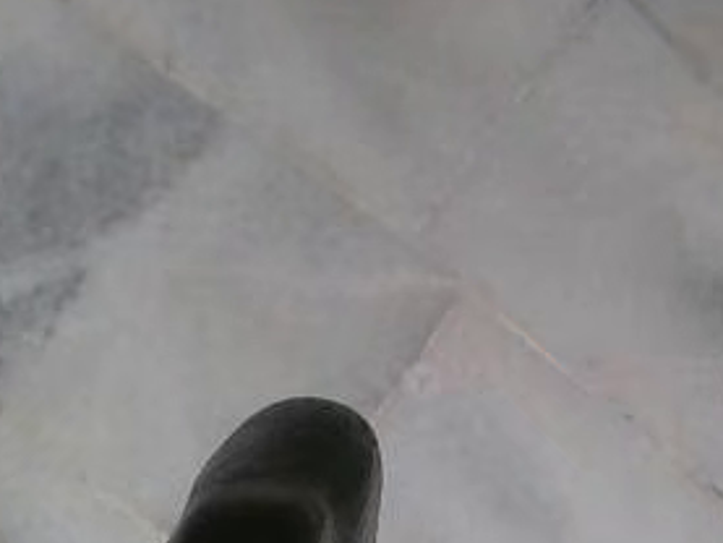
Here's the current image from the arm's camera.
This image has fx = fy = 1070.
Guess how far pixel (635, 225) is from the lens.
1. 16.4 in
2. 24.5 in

2

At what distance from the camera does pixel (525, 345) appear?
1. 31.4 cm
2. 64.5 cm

2

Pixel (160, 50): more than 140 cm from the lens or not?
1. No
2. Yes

1

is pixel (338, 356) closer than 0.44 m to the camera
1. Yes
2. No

2

